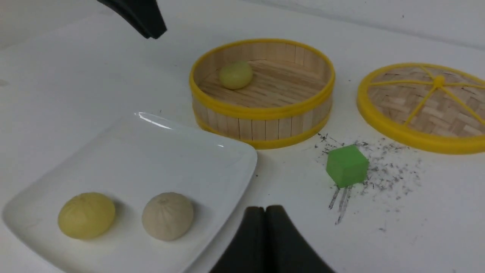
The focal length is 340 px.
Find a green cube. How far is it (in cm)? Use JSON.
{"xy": [347, 165], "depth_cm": 40.4}
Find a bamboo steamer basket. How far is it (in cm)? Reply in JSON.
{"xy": [261, 110], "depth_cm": 44.2}
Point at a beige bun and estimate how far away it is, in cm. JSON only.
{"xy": [168, 215], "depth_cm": 35.5}
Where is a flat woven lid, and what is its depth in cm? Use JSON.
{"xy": [424, 106], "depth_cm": 49.1}
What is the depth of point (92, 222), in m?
0.364
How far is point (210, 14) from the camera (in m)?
0.907
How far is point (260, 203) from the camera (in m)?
0.412
